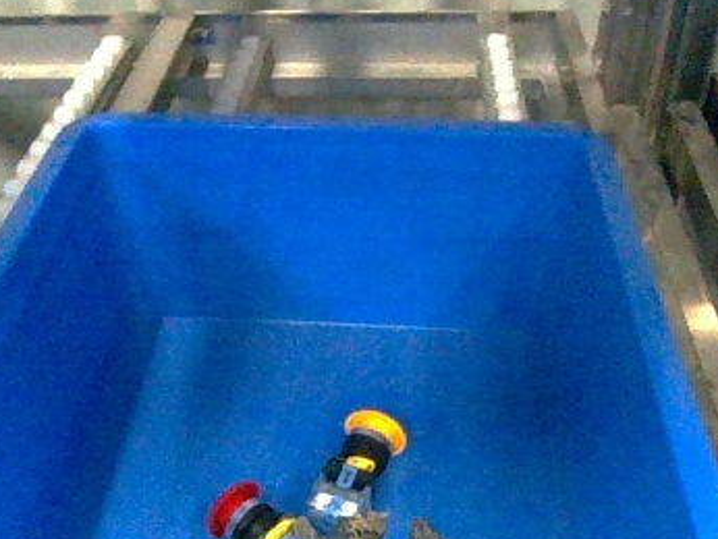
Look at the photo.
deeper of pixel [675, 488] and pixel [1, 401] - pixel [1, 401]
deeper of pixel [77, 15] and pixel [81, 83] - pixel [77, 15]
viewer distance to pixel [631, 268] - 43 centimetres
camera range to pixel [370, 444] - 49 centimetres
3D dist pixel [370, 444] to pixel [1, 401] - 21 centimetres
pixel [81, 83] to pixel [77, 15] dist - 21 centimetres
